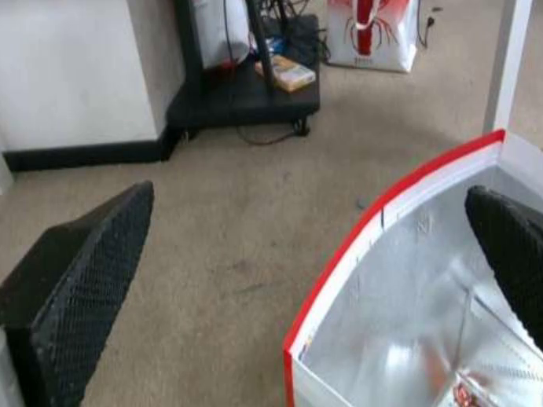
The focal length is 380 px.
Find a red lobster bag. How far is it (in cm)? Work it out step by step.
Position in the image: (372, 21)
Opposite edges: (329, 1), (417, 5)
Span in the image = √((417 − 329)² + (5 − 1)²) = 88 px
Actual span ≈ 27.0 cm
Depth = focal length × actual span / span in the image = 380 × 27.0 / 88 = 116.6 cm
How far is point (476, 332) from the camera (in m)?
0.42
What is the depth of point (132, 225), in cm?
9.9
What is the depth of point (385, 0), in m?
1.13
